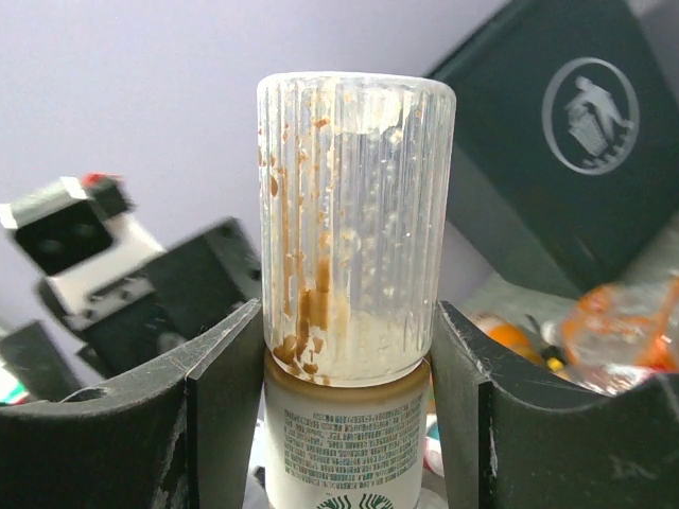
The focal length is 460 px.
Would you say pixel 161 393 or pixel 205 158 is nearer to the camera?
pixel 161 393

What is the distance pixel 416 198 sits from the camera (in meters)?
0.11

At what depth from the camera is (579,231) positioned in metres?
0.53

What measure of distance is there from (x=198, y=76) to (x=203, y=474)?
72.6cm

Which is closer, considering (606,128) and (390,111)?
(390,111)

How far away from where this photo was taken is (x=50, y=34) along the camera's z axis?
0.68m

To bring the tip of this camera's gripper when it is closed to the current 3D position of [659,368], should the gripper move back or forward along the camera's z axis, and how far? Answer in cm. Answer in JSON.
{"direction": "forward", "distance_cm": 21.7}

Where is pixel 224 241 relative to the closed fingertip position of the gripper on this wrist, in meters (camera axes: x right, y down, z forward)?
(-0.070, -0.026, 0.120)

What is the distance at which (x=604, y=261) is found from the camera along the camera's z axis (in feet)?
1.79

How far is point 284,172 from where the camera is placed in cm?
10.5

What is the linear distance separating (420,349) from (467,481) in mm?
37

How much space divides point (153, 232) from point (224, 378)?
2.280 ft

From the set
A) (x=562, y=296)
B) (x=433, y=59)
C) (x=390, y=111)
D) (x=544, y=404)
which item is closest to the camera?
(x=544, y=404)

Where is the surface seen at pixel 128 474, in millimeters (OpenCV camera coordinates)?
(-28, 29, 63)

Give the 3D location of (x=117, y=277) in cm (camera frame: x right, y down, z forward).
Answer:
(-12.5, 1.3, 26.8)

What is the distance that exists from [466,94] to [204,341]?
17.27 inches

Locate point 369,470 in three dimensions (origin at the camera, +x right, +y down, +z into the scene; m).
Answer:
(0.008, 0.056, 0.120)

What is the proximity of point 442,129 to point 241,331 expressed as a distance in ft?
0.23

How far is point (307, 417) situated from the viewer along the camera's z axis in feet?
0.39

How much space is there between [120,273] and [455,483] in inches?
9.02

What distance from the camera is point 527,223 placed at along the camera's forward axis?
526mm

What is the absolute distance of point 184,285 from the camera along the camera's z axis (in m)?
0.27

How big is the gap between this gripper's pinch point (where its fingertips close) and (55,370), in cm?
16.9

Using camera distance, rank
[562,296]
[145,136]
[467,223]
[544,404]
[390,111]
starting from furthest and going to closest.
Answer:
[145,136] → [467,223] → [562,296] → [390,111] → [544,404]

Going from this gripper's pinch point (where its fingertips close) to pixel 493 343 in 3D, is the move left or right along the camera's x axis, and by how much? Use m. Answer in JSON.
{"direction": "right", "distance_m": 0.031}

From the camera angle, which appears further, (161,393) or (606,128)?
(606,128)

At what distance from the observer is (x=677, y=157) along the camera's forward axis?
55.8cm
